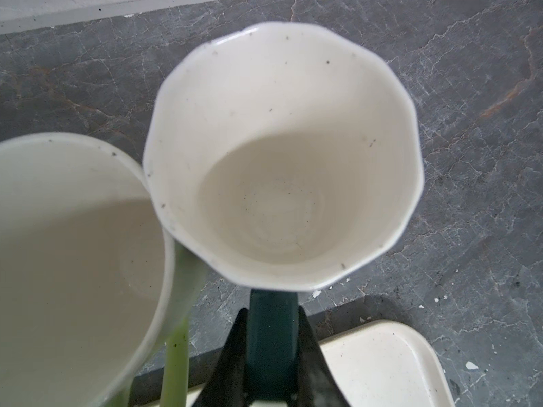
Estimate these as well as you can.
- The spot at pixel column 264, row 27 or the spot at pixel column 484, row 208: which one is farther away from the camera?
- The spot at pixel column 484, row 208
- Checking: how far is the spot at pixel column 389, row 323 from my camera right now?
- 16.2 cm
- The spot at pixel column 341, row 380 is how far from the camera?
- 15.9 cm
